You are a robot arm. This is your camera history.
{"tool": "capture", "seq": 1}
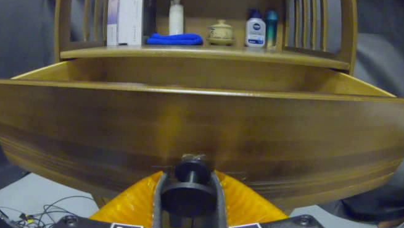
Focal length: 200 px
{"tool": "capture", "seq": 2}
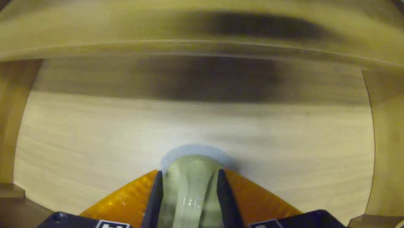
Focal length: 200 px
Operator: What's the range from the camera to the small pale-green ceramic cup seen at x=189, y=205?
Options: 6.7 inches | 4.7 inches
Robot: 4.7 inches
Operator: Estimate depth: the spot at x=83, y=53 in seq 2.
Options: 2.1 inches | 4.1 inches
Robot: 4.1 inches
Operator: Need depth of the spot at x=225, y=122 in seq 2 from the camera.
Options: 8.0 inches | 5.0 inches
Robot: 8.0 inches
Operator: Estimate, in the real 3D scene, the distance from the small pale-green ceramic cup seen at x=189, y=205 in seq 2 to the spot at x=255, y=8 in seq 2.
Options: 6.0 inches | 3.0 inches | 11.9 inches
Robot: 6.0 inches
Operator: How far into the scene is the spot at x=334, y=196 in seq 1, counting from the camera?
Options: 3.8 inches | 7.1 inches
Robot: 7.1 inches
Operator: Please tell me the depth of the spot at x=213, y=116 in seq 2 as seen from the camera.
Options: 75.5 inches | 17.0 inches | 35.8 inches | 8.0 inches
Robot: 8.0 inches
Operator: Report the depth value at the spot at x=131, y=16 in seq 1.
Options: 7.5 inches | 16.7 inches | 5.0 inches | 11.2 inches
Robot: 16.7 inches
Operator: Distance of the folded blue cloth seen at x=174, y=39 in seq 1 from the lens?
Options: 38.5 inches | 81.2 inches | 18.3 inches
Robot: 18.3 inches
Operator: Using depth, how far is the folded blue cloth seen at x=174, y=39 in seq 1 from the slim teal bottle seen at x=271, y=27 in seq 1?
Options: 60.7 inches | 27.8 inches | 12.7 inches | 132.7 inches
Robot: 12.7 inches
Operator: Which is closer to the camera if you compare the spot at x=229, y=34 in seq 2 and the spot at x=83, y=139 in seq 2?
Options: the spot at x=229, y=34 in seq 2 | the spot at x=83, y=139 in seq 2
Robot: the spot at x=229, y=34 in seq 2
